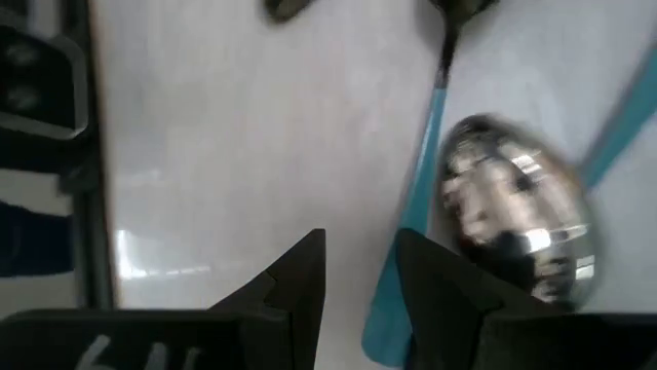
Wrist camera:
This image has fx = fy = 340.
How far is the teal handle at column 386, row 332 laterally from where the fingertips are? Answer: 0.8cm to the right
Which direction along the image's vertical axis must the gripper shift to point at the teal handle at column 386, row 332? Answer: Down
